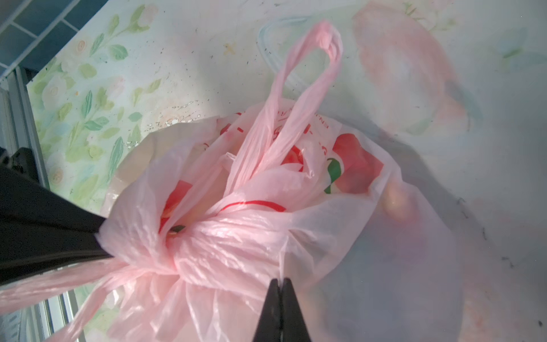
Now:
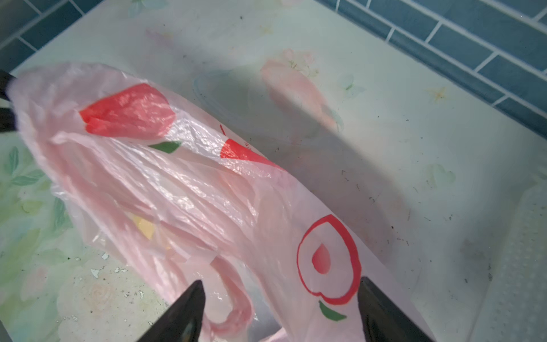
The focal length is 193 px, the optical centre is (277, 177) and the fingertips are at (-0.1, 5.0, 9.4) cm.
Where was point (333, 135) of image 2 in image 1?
[457, 135]
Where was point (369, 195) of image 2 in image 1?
[504, 255]
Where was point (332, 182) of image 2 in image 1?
[435, 213]
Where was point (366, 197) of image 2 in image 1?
[495, 256]
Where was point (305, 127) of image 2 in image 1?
[408, 114]
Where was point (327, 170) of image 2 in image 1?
[431, 190]
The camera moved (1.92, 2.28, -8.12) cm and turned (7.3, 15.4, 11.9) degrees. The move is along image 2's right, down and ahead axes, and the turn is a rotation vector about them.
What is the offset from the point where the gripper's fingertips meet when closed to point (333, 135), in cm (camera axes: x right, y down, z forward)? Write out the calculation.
In image 1: (457, 135)
Lens distortion: small
Without the rotation = (457, 135) rotated by (-7.3, -15.4, -11.9) degrees = (368, 141)
Shift in x = 368 − 333 = 35 px
Pixels from centre = 368 − 277 = 91 px
Depth = (focal length × move right − pixels from centre × move ahead) ÷ shift = (193 × 1.92 − 91 × (-8.12)) ÷ 35 = (370.56 − (-738.92)) ÷ 35 = 1109.48 ÷ 35 = 31.7 cm
Right of the camera ≈ 9.2 cm
Down from the camera ≈ -6.6 cm
From the fingertips = (right, down, depth) − fingertips = (9.2, -6.6, 31.7) − (-0.1, 5.0, 9.4) = (9.3, -11.6, 22.3) cm
Is that point where the fingertips would close? no
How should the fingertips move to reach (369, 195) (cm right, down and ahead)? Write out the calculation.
In image 1: (504, 255)
Lens distortion: small
Without the rotation = (504, 255) rotated by (-7.3, -15.4, -11.9) degrees = (424, 228)
Shift in x = 424 − 369 = 55 px
Pixels from centre = 424 − 277 = 147 px
Depth = (focal length × move right − pixels from centre × move ahead) ÷ shift = (193 × 1.92 − 147 × (-8.12)) ÷ 55 = (370.56 − (-1193.64)) ÷ 55 = 1564.2 ÷ 55 = 28.4 cm
Right of the camera ≈ 13.5 cm
Down from the camera ≈ 2.4 cm
From the fingertips = (right, down, depth) − fingertips = (13.5, 2.4, 28.4) − (-0.1, 5.0, 9.4) = (13.6, -2.6, 19.0) cm
Is that point where the fingertips would close? no
